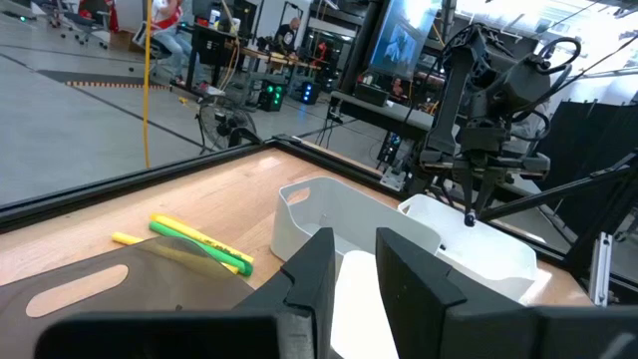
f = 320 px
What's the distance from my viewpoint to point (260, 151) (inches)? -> 29in
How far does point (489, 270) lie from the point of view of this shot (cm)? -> 50cm
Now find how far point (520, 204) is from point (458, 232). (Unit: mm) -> 256mm
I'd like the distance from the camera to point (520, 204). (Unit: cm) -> 69cm
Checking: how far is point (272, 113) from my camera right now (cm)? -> 374cm
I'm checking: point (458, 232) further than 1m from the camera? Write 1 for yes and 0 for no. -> 0
